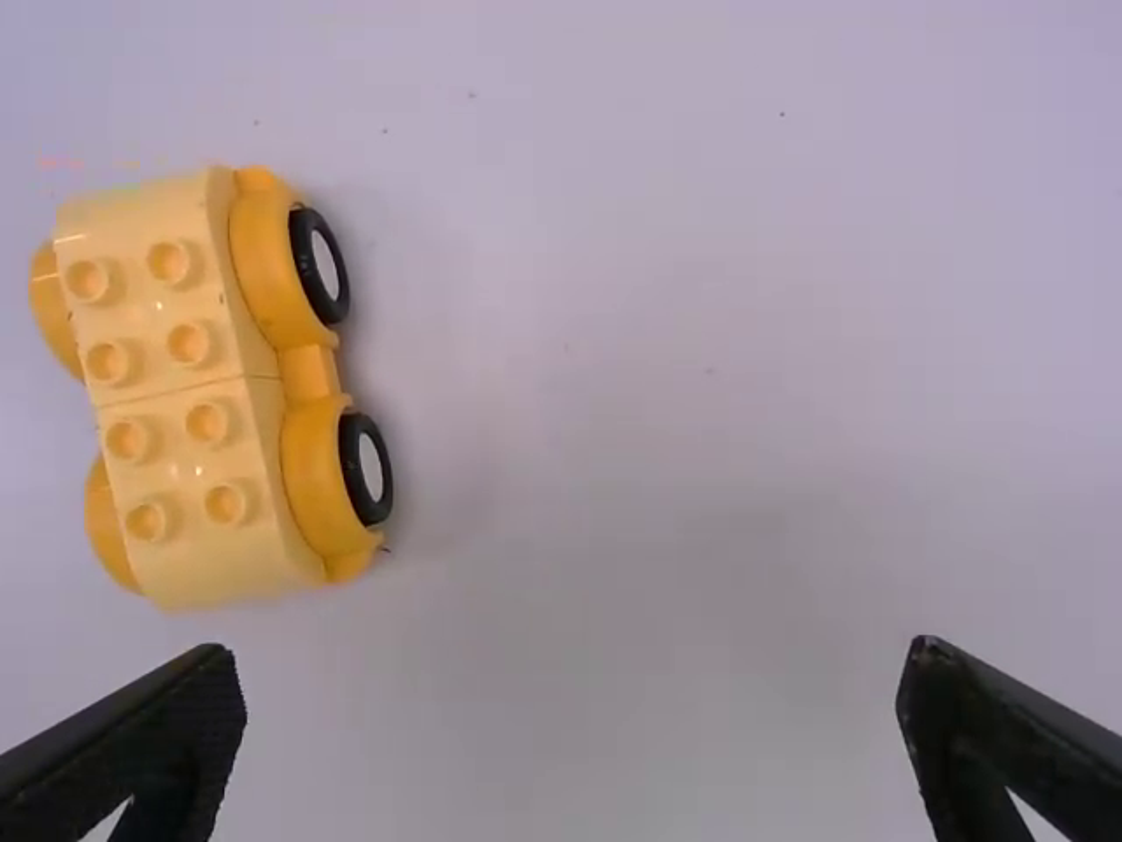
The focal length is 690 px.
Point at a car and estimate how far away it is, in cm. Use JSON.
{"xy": [195, 395], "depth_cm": 13.5}
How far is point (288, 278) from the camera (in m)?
0.142
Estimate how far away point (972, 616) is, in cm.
17.8
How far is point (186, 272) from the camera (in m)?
0.130
